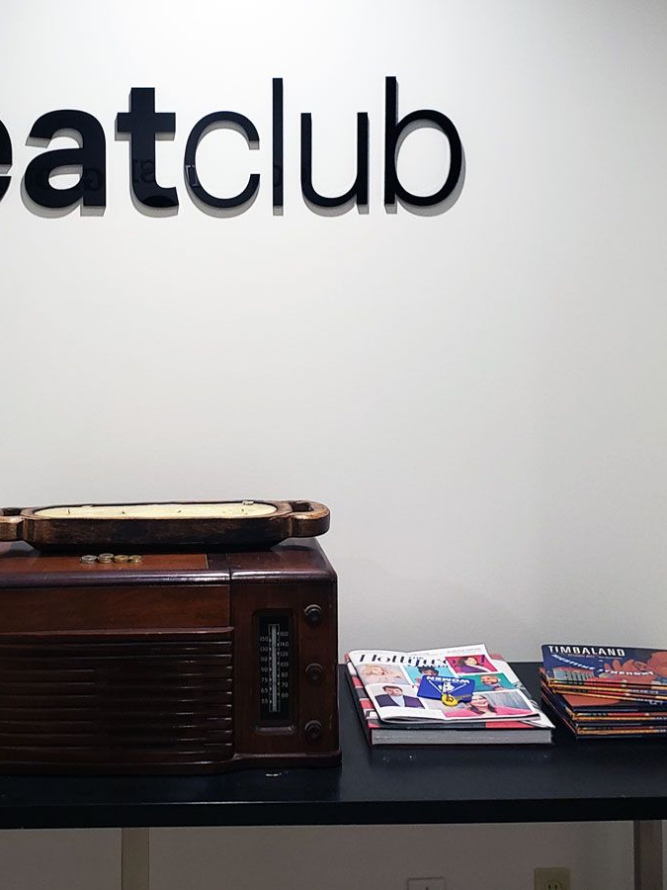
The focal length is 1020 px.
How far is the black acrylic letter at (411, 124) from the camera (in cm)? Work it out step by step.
Opposite edges: (392, 76), (391, 205)
Actual span ≈ 23.4 cm
Span in the image = √((392 − 391)² + (205 − 76)²) = 129 px
Distance = focal length × actual span ÷ span in the image = 1020 × 23.4 ÷ 129 = 185.0 cm
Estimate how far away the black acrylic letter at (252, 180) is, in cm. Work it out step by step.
Opposite edges: (223, 111), (223, 212)
Actual span ≈ 18.2 cm
Span in the image = 212 − 111 = 101 px
Distance = focal length × actual span ÷ span in the image = 1020 × 18.2 ÷ 101 = 183.8 cm
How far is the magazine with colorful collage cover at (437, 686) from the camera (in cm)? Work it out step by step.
Opposite edges: (347, 654), (551, 725)
Actual span ≈ 34.6 cm
Span in the image = √((551 − 347)² + (725 − 654)²) = 216 px
Distance = focal length × actual span ÷ span in the image = 1020 × 34.6 ÷ 216 = 163.4 cm
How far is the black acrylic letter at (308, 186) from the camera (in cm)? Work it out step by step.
Opposite edges: (357, 113), (357, 207)
Actual span ≈ 17.0 cm
Span in the image = 207 − 113 = 94 px
Distance = focal length × actual span ÷ span in the image = 1020 × 17.0 ÷ 94 = 184.5 cm
